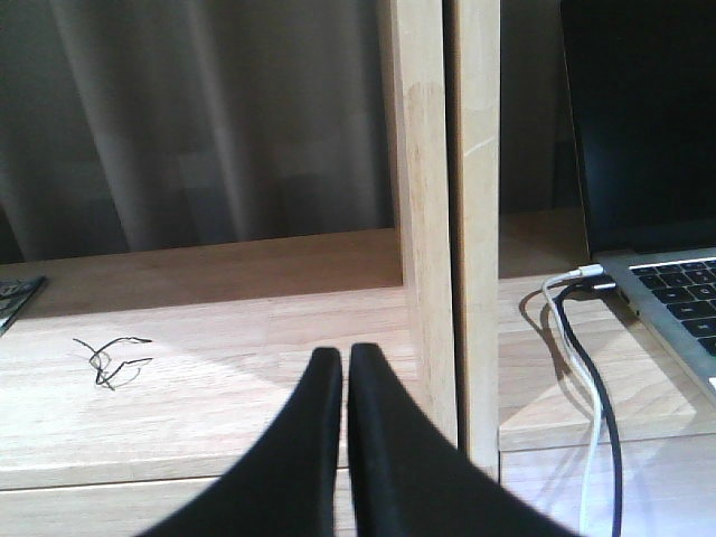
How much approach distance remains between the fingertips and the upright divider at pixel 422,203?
14.2 centimetres
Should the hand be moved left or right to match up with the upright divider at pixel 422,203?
right
